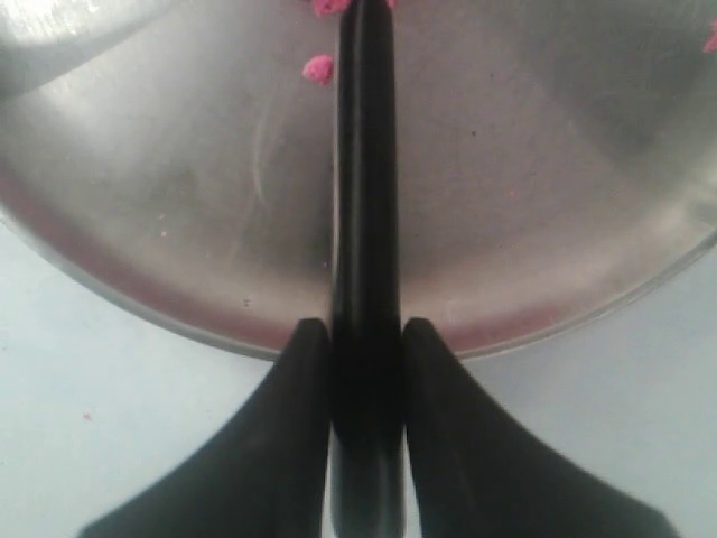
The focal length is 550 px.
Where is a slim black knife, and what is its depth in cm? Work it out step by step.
Location: (363, 169)
Edge pixels: (333, 269), (398, 268)
Size in the image = √((398 - 333)² + (269 - 268)²) = 65 px
Physical size ≈ 1.5 cm
Depth = focal length × physical size / size in the image = 550 × 1.5 / 65 = 12.7 cm
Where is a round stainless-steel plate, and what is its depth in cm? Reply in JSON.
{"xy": [169, 169], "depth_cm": 15.3}
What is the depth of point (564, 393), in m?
0.176
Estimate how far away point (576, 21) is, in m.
0.157
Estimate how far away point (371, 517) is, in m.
0.108
